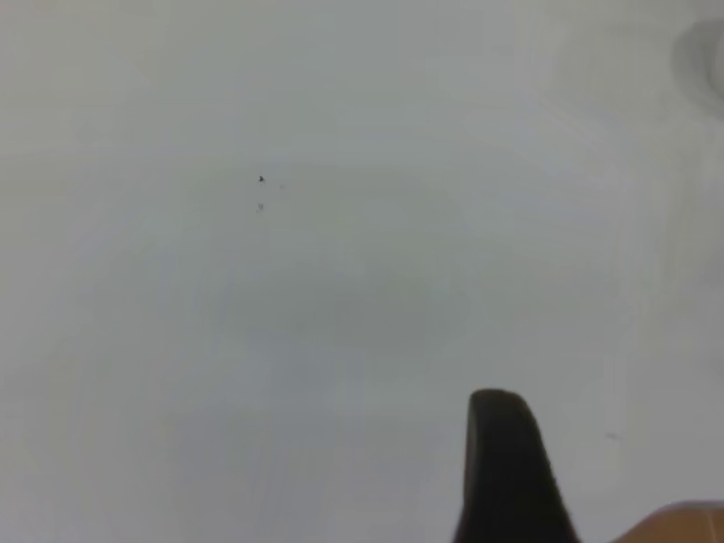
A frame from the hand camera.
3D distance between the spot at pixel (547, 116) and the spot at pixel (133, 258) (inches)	11.4
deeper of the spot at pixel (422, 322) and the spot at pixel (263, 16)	spot at pixel (263, 16)
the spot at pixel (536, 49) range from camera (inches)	23.9
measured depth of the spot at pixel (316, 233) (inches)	21.5
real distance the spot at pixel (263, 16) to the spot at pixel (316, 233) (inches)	7.3
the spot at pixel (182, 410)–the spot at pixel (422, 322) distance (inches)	5.9
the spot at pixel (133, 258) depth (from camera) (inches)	21.2
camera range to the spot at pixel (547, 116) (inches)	22.9
